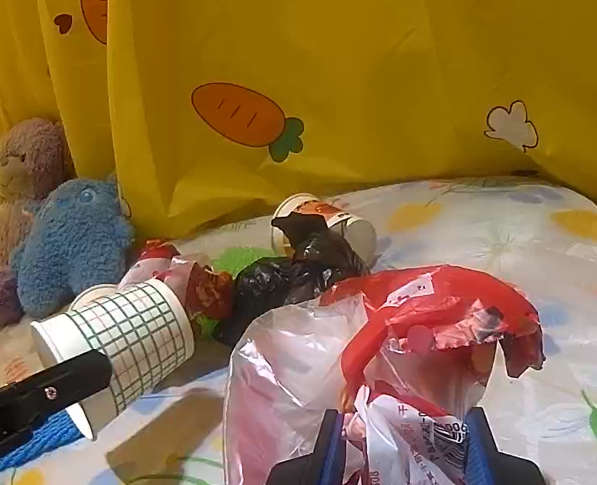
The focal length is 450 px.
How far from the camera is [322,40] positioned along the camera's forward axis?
492 millimetres

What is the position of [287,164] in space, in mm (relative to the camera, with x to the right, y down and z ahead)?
(-17, -107, 615)

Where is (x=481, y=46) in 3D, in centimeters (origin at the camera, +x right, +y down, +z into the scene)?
(17.2, -20.8, 40.2)

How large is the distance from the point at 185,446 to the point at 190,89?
478 millimetres

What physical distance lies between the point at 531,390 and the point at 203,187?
488mm

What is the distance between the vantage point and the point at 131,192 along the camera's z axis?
58.4 cm

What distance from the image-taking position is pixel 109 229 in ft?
1.922

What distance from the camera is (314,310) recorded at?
5.22 inches

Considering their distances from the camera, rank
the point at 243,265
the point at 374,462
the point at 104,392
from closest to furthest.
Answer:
the point at 374,462, the point at 104,392, the point at 243,265

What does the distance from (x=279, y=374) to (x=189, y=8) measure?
575mm

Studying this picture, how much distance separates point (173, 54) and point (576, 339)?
0.565 metres

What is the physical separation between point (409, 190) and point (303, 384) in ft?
1.415

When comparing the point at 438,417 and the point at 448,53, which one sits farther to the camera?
the point at 448,53

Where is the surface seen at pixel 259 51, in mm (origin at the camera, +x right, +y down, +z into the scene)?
(-62, -253, 559)

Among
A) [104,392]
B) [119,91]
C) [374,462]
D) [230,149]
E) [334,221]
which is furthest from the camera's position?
[230,149]

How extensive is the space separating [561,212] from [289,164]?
0.360m

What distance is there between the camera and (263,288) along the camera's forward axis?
0.312 m

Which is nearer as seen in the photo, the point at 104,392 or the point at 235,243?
the point at 104,392

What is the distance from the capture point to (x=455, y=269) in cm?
12.0

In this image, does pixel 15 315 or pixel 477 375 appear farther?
pixel 15 315

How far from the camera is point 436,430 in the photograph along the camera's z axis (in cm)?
9.5

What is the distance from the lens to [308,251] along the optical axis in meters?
0.278

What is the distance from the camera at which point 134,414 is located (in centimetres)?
28.9
